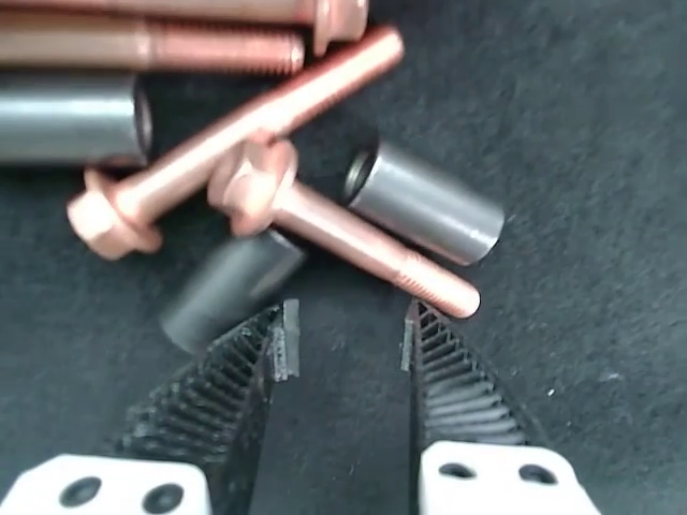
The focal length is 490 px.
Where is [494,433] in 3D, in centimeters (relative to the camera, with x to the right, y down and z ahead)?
(2.8, 3.2, 8.4)

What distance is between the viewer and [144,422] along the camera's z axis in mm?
86

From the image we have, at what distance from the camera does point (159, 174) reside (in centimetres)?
11.2

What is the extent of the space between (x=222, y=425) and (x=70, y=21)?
0.08 m

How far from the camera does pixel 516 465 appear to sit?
0.250 ft

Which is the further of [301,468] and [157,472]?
[301,468]

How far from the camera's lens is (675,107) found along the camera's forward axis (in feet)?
0.45

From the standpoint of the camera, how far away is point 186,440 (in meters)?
0.08

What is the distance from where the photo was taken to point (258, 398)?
0.10m

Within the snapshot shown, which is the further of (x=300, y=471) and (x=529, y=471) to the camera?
(x=300, y=471)

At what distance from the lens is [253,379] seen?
3.96 inches

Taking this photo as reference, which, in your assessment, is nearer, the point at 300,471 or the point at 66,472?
the point at 66,472

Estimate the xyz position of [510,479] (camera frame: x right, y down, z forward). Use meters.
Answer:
(0.027, 0.035, 0.074)

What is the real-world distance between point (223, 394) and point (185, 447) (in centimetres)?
1.3

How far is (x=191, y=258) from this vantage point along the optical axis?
0.13 metres

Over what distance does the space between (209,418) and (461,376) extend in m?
0.05

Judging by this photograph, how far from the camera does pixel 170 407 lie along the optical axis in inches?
3.55

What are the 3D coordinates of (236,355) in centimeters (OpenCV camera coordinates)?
(-2.1, 2.3, 10.5)

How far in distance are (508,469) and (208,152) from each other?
0.09 metres

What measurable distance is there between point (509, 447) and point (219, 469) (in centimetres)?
4.7
